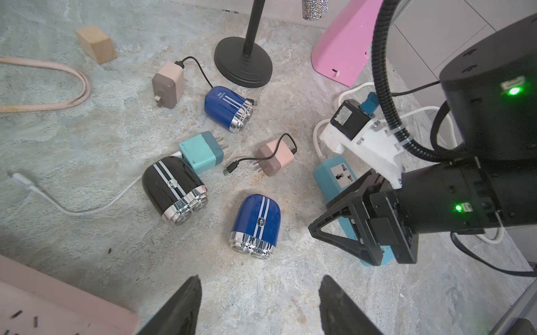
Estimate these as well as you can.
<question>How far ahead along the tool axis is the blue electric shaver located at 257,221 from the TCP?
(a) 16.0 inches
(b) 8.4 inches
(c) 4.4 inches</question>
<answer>c</answer>
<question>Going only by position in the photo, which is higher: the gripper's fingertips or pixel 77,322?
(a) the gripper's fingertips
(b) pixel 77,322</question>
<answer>a</answer>
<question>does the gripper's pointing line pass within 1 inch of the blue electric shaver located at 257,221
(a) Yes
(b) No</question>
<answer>b</answer>
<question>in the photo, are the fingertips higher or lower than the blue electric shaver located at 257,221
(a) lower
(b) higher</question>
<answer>a</answer>
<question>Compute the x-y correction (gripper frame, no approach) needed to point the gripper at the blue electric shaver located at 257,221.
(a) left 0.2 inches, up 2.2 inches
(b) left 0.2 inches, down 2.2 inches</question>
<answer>b</answer>
